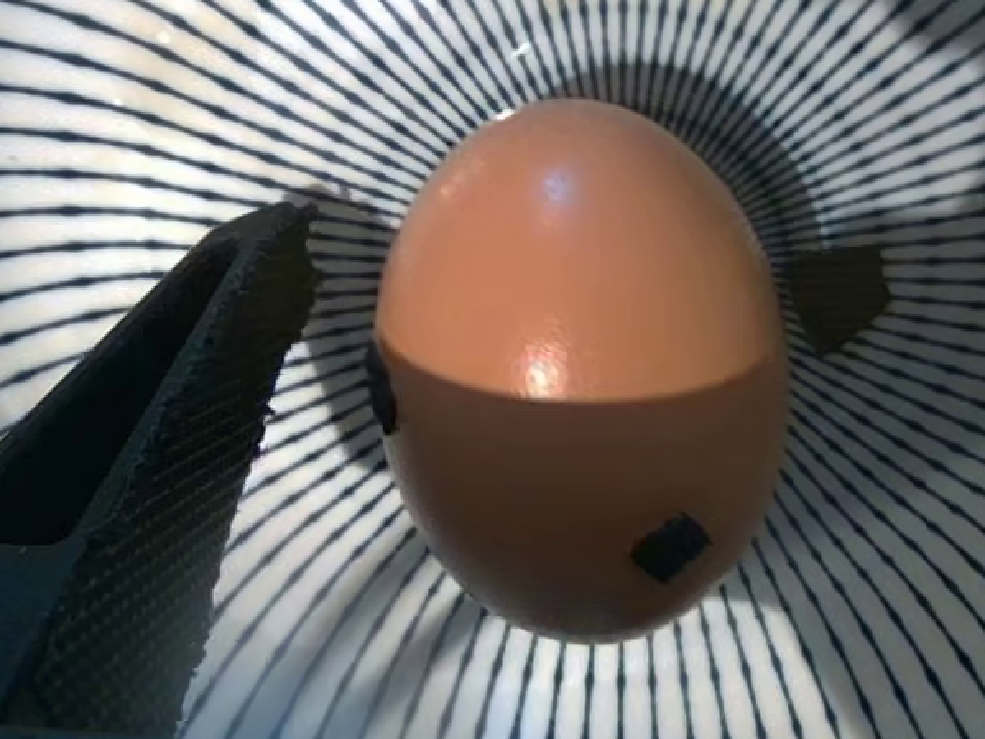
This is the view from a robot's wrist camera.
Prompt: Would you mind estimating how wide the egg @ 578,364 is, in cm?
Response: 4.1cm

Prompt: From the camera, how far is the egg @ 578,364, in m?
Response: 0.097m

